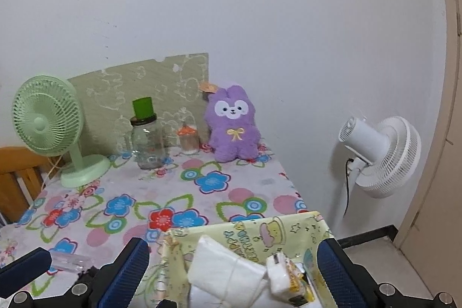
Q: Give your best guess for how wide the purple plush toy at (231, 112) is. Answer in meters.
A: About 0.121 m
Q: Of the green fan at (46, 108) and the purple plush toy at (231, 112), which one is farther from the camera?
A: The purple plush toy
